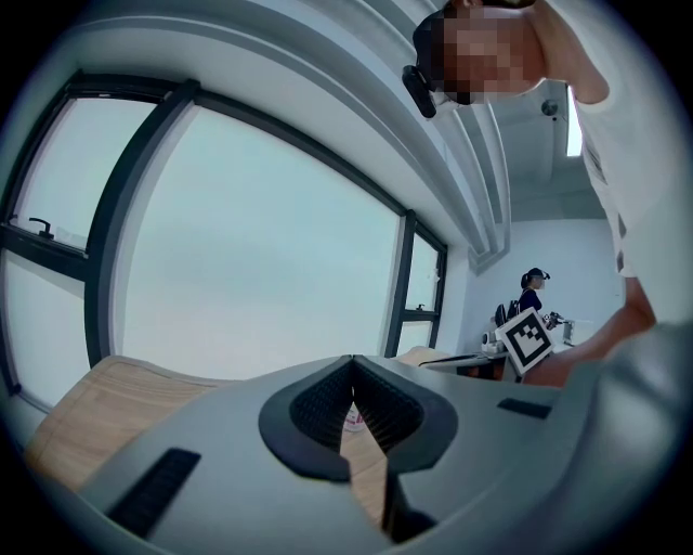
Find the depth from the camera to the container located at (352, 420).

28.5 centimetres

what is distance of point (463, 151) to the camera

76.5 centimetres

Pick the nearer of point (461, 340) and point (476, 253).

point (461, 340)

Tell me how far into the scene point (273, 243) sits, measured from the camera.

72.9 centimetres

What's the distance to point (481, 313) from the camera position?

215.6 centimetres

